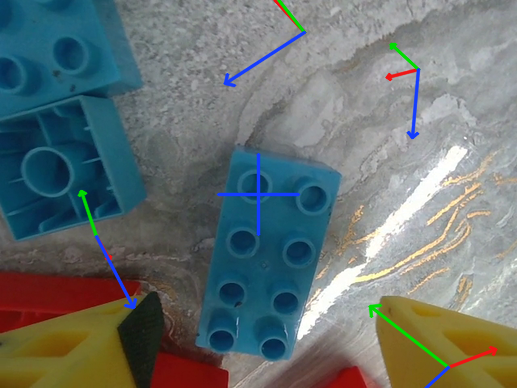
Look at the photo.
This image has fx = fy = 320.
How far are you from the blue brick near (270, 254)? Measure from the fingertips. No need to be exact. 2 centimetres, roughly.
